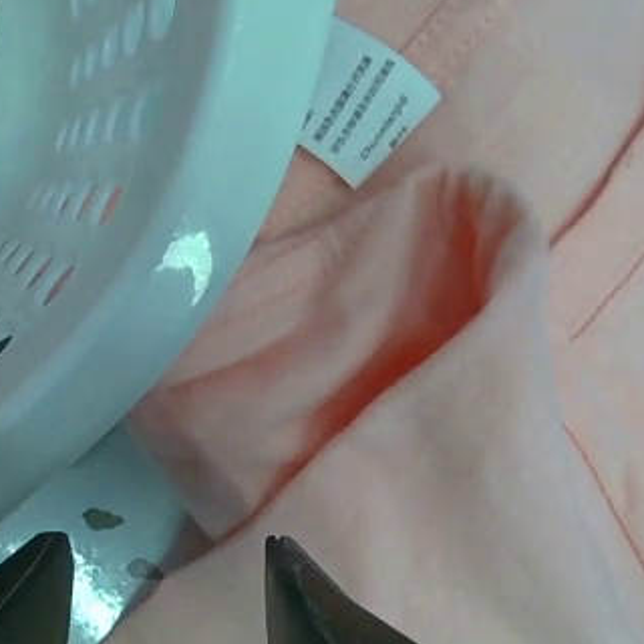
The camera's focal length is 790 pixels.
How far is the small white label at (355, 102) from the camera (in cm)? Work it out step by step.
Physical size: about 2.7 cm
Opposite edges: (314, 158), (395, 50)
Apparent size = sqrt((395 - 314)^2 + (158 - 50)^2) = 135 px
Depth = focal length * physical size / apparent size = 790 * 2.7 / 135 = 15.8 cm
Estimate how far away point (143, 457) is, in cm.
17.1
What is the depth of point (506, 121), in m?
0.169
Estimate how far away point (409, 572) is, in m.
0.193
